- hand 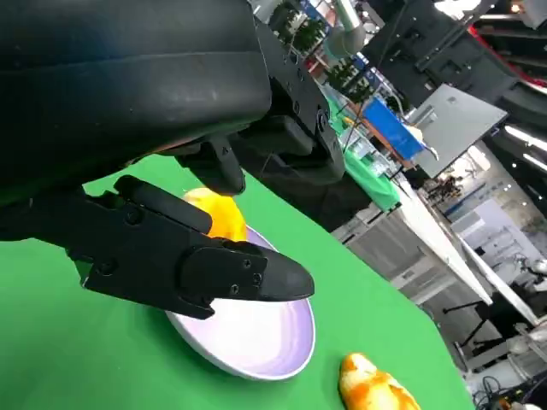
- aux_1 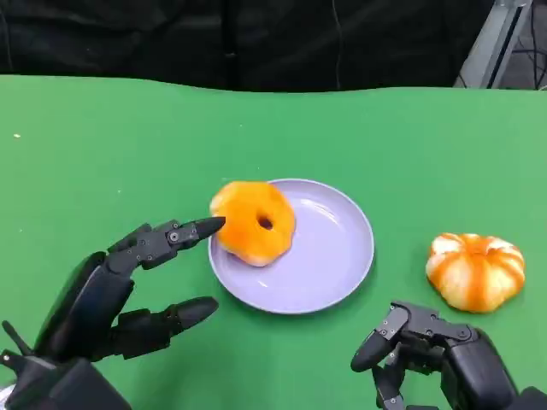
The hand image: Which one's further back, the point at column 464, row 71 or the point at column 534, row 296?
the point at column 534, row 296
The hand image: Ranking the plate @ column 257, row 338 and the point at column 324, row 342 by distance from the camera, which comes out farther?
the point at column 324, row 342
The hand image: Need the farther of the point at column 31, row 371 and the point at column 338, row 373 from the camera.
the point at column 338, row 373
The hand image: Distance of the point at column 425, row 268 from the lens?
about 137.1 centimeters
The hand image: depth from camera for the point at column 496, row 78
about 241.8 centimeters
